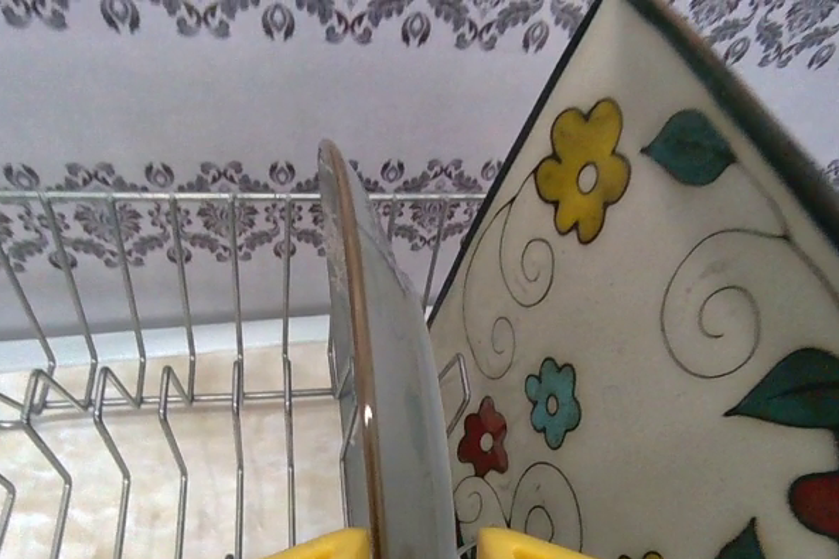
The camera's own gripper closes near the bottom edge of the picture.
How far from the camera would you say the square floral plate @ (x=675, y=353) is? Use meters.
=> About 0.164 metres
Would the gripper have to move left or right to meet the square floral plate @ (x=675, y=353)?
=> Right
